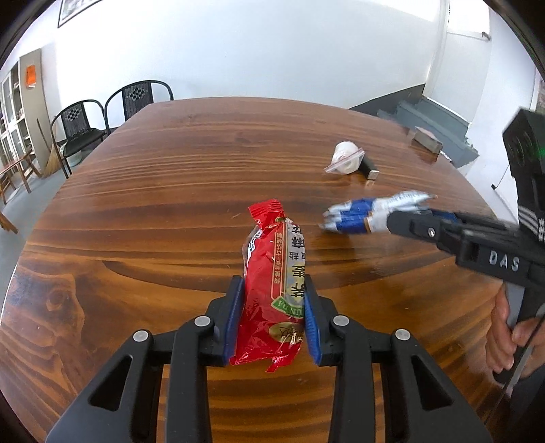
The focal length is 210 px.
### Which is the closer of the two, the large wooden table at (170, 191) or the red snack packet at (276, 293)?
red snack packet

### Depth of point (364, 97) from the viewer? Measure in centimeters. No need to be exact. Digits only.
147

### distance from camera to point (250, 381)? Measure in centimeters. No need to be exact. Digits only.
10

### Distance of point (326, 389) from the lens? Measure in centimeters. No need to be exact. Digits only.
10

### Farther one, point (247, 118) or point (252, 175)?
point (247, 118)

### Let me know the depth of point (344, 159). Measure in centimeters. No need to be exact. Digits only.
25

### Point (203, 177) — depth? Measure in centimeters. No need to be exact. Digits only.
24

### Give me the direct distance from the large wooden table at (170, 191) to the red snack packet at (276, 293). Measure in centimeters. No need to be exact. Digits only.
18

